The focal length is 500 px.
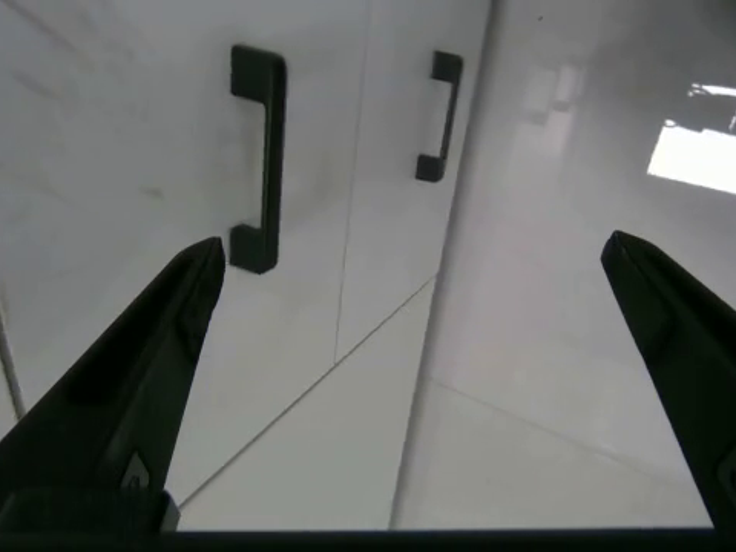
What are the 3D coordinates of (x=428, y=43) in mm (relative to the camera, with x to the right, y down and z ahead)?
(38, -147, 316)

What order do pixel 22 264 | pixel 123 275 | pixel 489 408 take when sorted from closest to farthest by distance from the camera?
1. pixel 22 264
2. pixel 123 275
3. pixel 489 408

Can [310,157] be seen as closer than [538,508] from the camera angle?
Yes

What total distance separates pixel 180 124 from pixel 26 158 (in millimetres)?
55

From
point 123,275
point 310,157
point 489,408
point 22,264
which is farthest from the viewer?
point 489,408

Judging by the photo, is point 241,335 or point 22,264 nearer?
point 22,264

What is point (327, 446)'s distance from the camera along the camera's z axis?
0.402 m

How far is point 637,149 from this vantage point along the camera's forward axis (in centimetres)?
52.3

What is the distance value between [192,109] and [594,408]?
62.4 centimetres

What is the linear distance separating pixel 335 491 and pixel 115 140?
0.370m

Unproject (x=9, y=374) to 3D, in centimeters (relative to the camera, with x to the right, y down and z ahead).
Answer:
(-12.1, 3.4, 17.1)

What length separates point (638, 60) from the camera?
0.496 meters

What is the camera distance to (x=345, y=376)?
38.5cm

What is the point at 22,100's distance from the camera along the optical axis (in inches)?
5.83

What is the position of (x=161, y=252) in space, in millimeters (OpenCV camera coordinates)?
(-83, -9, 204)

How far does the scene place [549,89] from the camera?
0.545 metres

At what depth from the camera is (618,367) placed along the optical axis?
60.9cm

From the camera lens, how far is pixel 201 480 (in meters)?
0.274

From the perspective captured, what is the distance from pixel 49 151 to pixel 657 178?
0.550 metres

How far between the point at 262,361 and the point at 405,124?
6.89 inches

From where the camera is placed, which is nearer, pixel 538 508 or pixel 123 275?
pixel 123 275

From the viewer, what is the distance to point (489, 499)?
0.782 m

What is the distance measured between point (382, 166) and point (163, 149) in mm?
160
